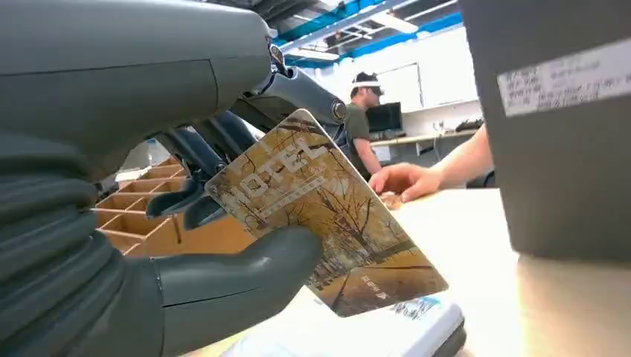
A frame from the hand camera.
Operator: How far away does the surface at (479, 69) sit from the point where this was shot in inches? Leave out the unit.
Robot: 8.6
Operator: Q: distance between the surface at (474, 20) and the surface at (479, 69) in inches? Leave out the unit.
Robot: 1.2
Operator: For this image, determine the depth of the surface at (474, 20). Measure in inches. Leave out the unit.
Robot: 8.2
